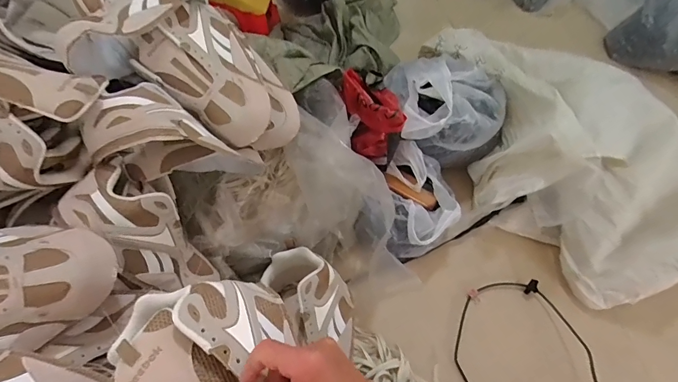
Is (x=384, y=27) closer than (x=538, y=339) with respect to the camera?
No

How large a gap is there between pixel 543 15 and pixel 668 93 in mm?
434

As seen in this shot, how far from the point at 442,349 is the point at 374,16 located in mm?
921

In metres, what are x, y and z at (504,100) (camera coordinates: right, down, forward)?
(0.377, -0.206, 0.862)

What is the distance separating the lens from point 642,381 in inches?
26.57

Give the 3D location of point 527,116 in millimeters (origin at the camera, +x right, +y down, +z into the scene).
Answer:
(392, -155, 785)

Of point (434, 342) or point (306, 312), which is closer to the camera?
point (306, 312)

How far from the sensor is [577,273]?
29.38 inches

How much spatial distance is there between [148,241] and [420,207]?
0.46 m

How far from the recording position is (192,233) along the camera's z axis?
642 mm

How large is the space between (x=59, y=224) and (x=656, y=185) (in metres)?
0.98

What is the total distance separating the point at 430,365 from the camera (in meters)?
0.68

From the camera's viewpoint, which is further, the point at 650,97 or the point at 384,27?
the point at 384,27

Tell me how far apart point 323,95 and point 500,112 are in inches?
14.99

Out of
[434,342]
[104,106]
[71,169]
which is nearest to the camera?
[104,106]

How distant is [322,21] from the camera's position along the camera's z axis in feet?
3.48

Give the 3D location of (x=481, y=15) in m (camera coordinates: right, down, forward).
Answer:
(0.469, -0.578, 1.250)

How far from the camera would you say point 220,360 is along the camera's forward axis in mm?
303

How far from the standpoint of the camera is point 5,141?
43.7 centimetres

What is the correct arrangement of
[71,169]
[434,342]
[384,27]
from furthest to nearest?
1. [384,27]
2. [434,342]
3. [71,169]

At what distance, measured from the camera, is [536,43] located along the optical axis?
1243 millimetres

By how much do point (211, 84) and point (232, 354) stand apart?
0.39m

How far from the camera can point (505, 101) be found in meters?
0.86
